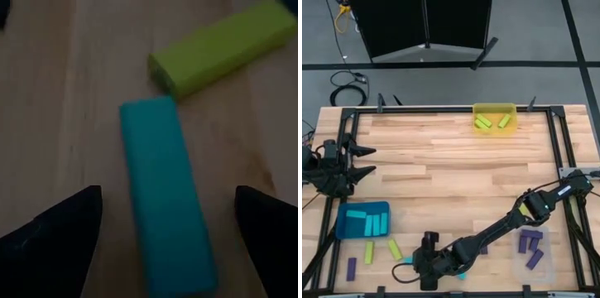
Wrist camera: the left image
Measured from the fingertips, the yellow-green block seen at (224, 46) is 3.0 inches away.
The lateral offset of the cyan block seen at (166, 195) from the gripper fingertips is 0.1 inches left.
